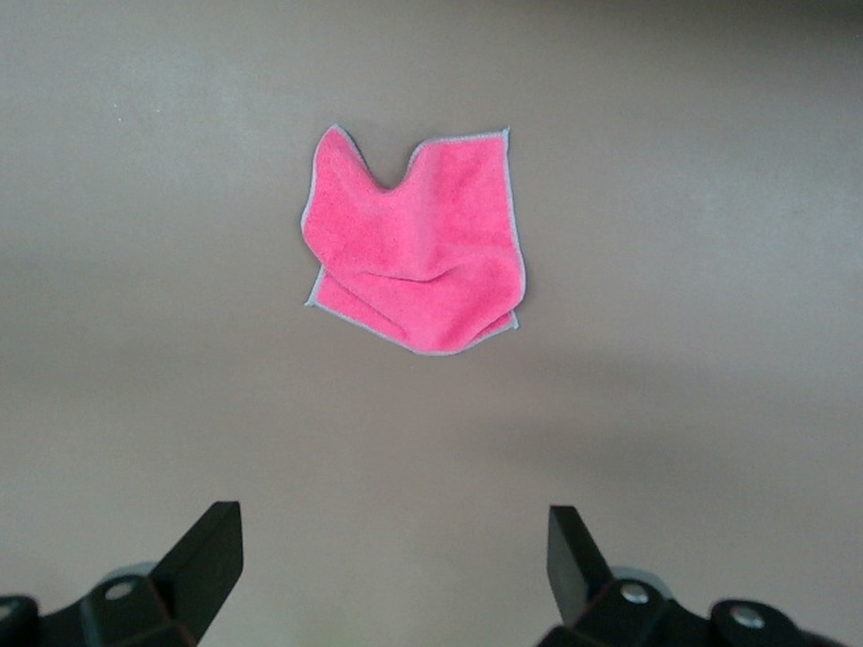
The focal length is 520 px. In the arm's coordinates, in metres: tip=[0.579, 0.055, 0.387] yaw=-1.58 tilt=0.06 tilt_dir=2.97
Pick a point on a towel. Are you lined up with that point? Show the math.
Towel: pixel (421, 256)
Going straight down, the gripper lands at: (424, 319)
Offset right in the picture ≈ -0.002 m
Offset up in the picture ≈ 0.065 m
Picture right, in the arm's axes = (cos(yaw), sin(yaw)) = (cos(-1.58), sin(-1.58)) = (-0.009, -1.000)
Picture up, in the arm's axes = (-sin(yaw), cos(yaw)) = (1.000, -0.009)
Move = offset right · picture right + offset up · picture up = -0.002 · (-0.009, -1.000) + 0.065 · (1.000, -0.009) = (0.065, 0.001) m
New position = tip + move = (0.579, 0.055) + (0.065, 0.001) = (0.644, 0.056) m
Distance to move = √(0.065² + 0.001²) = 0.065 m
Lined up (within 0.02 m)? 0.065 ≥ 0.02, so no
